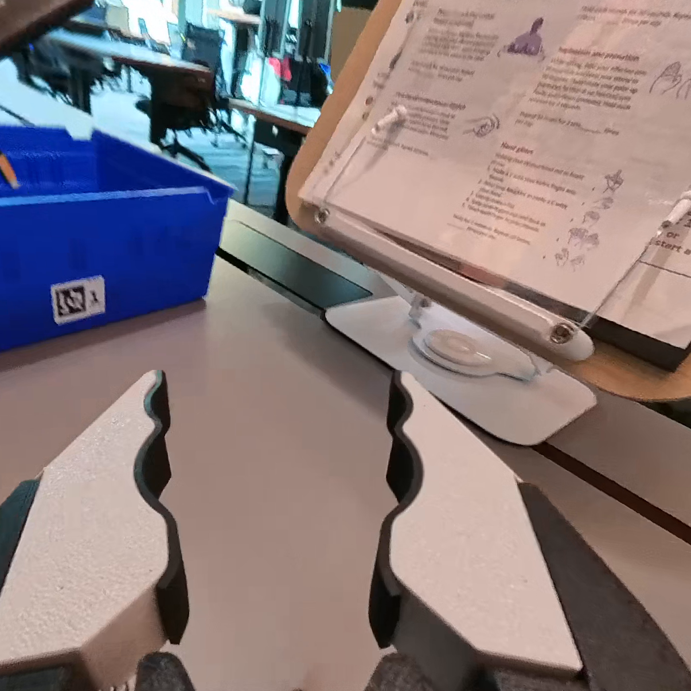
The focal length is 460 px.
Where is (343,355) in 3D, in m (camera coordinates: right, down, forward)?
(-0.006, 0.014, 0.417)

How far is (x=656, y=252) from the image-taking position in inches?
11.27

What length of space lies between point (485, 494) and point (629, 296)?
0.238 m

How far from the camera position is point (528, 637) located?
6.2cm

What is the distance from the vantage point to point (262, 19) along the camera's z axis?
9.405 feet

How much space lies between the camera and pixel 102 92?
190.38 inches

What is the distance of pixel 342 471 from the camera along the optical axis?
0.284 m

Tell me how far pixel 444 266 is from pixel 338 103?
17.9cm

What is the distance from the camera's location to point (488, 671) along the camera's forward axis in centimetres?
5.8

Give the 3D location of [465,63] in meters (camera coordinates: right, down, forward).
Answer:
(0.076, -0.187, 0.369)

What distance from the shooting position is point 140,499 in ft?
0.250

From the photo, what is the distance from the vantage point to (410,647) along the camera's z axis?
0.067 m

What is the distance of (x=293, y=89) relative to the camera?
3.681 meters

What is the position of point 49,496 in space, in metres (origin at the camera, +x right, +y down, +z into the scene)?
(-0.054, 0.028, 0.074)
